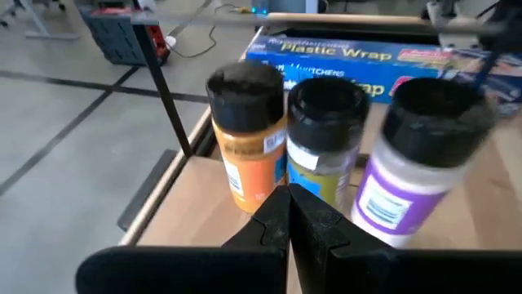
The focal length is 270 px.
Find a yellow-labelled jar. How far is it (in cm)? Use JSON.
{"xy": [326, 135], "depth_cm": 13.8}
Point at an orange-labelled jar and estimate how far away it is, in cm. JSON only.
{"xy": [247, 135], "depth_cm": 14.8}
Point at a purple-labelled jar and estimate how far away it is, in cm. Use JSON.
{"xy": [416, 159], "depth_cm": 12.5}
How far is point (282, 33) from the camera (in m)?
0.477
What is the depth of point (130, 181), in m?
1.311
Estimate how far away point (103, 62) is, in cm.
216.3
